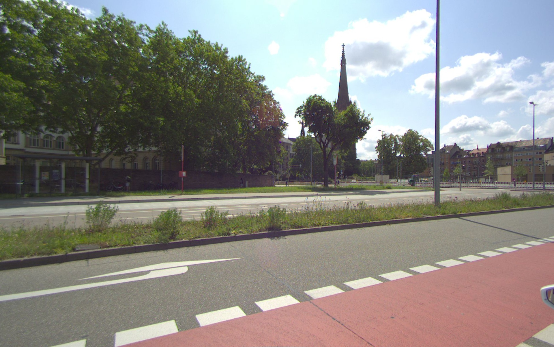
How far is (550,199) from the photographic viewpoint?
16354 millimetres

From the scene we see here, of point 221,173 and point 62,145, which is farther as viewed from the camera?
point 62,145

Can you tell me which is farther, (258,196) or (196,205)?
(258,196)

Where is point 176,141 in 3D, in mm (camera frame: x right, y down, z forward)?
(-10904, -3430, 30055)

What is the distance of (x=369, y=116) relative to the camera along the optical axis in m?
33.3

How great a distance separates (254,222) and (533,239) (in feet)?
22.3

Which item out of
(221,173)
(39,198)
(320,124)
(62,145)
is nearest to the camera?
(39,198)

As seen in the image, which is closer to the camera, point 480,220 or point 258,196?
point 480,220

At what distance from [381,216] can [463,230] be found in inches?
87.4

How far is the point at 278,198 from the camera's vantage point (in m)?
19.9

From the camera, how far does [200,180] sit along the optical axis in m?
39.2

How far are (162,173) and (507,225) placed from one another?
32.9m

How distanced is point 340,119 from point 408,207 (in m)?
24.6

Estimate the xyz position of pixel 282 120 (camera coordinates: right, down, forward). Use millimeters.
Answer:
(582, -8689, 46445)

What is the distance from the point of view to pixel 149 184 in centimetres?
3242

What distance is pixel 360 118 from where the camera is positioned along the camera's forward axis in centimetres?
3344

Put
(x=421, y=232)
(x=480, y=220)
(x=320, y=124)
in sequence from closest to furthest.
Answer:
(x=421, y=232), (x=480, y=220), (x=320, y=124)

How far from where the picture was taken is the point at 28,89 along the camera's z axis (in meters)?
21.9

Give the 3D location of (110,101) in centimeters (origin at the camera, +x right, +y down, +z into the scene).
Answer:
(-1416, -599, 2385)

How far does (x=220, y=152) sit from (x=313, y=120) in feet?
43.0

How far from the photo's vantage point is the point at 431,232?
750cm

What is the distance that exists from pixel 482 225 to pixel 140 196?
17874mm

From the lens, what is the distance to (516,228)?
27.3 feet
